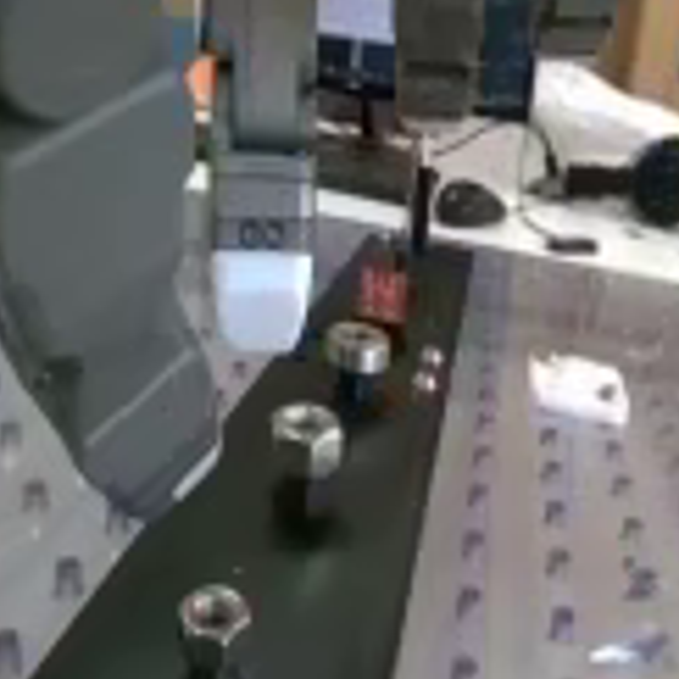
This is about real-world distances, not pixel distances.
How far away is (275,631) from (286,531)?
3.4 centimetres

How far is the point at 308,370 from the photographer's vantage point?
0.965ft

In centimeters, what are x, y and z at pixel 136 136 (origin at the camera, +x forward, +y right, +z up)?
(7.6, -2.0, 1.5)

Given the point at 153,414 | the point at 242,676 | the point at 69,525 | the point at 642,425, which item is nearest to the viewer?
the point at 153,414

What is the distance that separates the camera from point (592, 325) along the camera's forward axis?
0.410 metres

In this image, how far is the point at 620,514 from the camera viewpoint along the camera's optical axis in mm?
244

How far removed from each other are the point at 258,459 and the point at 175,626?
0.068 m

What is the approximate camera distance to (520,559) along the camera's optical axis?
0.714 feet

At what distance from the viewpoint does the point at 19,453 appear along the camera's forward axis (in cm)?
24.1

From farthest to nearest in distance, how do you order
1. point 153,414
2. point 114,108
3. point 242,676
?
point 242,676 → point 153,414 → point 114,108

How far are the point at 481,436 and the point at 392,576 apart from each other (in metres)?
0.098

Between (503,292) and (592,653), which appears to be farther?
(503,292)

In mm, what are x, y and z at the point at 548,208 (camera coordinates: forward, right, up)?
(1091, 305, 144)

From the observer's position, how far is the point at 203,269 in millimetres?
412

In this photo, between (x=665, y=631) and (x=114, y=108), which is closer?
(x=114, y=108)

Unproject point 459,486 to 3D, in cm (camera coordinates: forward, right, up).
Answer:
(24.8, 3.9, -3.6)

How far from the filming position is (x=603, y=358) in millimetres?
367

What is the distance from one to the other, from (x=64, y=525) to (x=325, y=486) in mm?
71

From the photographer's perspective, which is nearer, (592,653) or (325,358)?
(592,653)

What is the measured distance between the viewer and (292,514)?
212mm

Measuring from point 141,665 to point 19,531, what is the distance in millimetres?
66

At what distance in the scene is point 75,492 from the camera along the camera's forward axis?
0.226 metres

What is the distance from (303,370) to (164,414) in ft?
0.642
